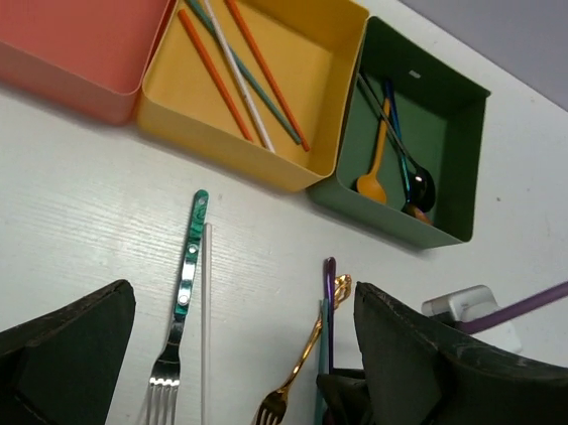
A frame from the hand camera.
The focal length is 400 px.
| sideways offset of the yellow tray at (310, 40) from fingertips | Right by 64 mm |
| the white chopstick at (247, 98) distance along gripper axis | 288 mm |
| TCP approach offset of the yellow tray | 390 mm |
